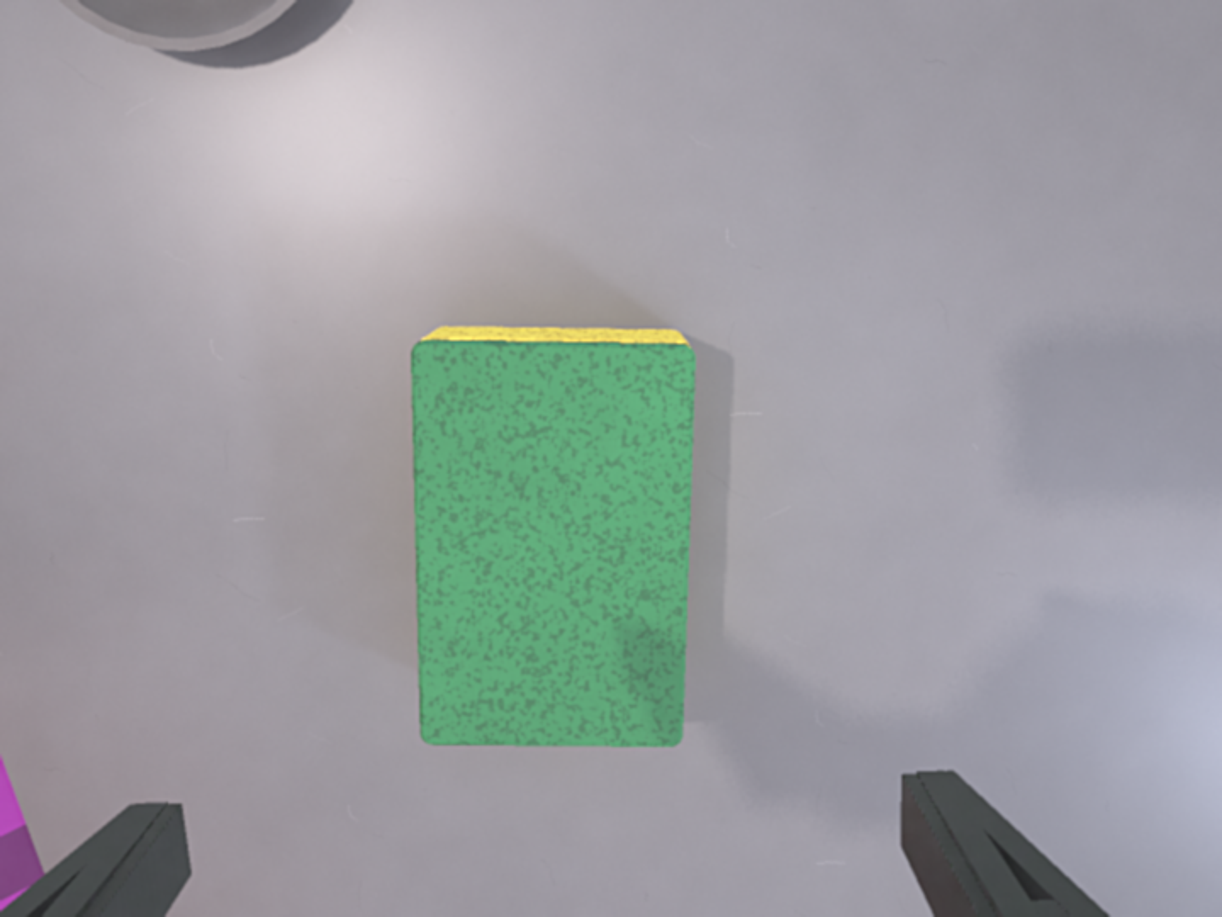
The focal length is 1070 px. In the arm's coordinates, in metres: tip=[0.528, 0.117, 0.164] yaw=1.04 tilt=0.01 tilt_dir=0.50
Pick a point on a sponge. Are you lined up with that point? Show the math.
Sponge: pixel (552, 535)
Where the gripper would land: (573, 480)
Gap right in the picture ≈ -0.007 m
Gap up in the picture ≈ -0.014 m
Picture right, in the arm's axes = (cos(yaw), sin(yaw)) = (cos(1.04), sin(1.04)) = (0.506, 0.862)
Picture up, in the arm's axes = (-sin(yaw), cos(yaw)) = (-0.862, 0.506)
Move = gap right × picture right + gap up × picture up = -0.007 × (0.506, 0.862) + (-0.014) × (-0.862, 0.506) = (0.009, -0.013) m
Goal = tip + move = (0.528, 0.117) + (0.009, -0.013) = (0.537, 0.104) m
Length of the move = √(0.009² + (-0.013)²) = 0.016 m
Lined up (within 0.02 m)? 0.016 < 0.02, so yes
